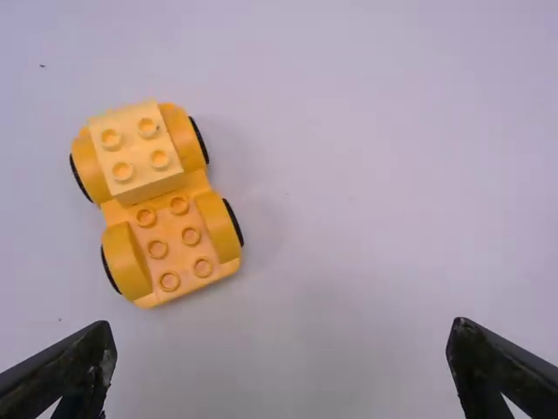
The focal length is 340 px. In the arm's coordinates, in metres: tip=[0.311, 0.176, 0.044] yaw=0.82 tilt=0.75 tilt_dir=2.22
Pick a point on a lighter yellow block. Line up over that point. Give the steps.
Lighter yellow block: pixel (136, 153)
Going straight down, the gripper lands at: (258, 328)
Error right in the picture: about -0.057 m
Error up in the picture: about 0.074 m
Picture right, in the arm's axes = (cos(yaw), sin(yaw)) = (cos(0.82), sin(0.82)) = (0.682, 0.731)
Picture up, in the arm's axes = (-sin(yaw), cos(yaw)) = (-0.731, 0.682)
Move = error right * picture right + error up * picture up = -0.057 * (0.682, 0.731) + 0.074 * (-0.731, 0.682) = (-0.093, 0.009) m
New position = tip + move = (0.311, 0.176) + (-0.093, 0.009) = (0.218, 0.185) m
Distance to move = sqrt((-0.093)^2 + 0.009^2) = 0.093 m
Lined up before the move (within 0.02 m)? 0.093 >= 0.02, so no
